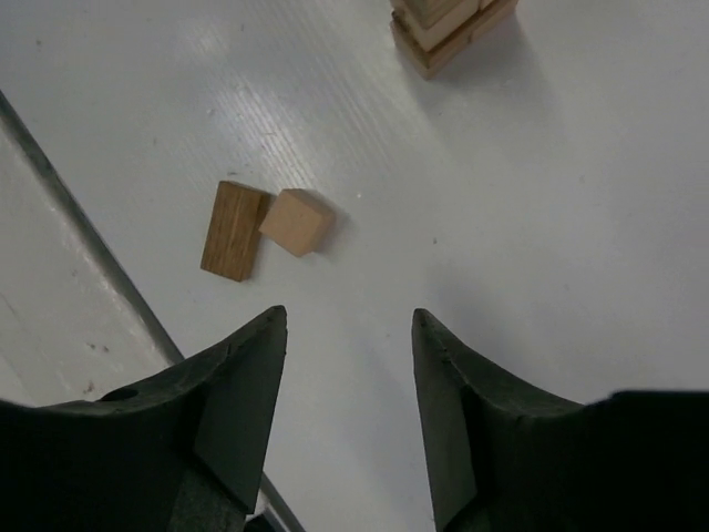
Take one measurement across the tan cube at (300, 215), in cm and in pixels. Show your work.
Physical span ≈ 3.5 cm
Opposite edges: (281, 245), (313, 197)
Apparent span = √((313 - 281)² + (245 - 197)²) = 58 px
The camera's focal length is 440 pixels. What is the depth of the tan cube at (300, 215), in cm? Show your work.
Depth = focal length × physical span / apparent span = 440 × 3.5 / 58 = 26.6 cm
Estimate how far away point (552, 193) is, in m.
0.251
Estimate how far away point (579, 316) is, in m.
0.260
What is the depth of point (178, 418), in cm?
6.6
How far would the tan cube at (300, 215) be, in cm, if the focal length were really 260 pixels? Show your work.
Depth = focal length × physical span / apparent span = 260 × 3.5 / 58 = 15.7 cm
